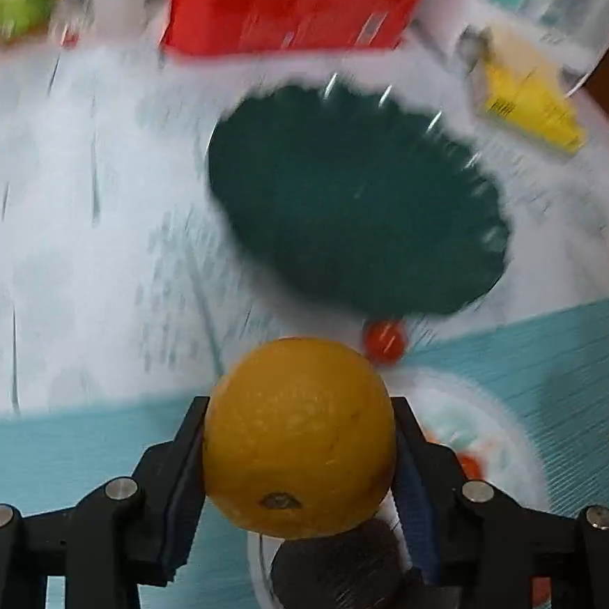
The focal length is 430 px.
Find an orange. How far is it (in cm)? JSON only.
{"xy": [301, 424], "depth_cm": 9.4}
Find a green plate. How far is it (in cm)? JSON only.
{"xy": [374, 213], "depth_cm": 31.4}
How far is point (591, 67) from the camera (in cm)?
43.5
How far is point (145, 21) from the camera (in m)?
0.403
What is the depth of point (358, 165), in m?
0.334
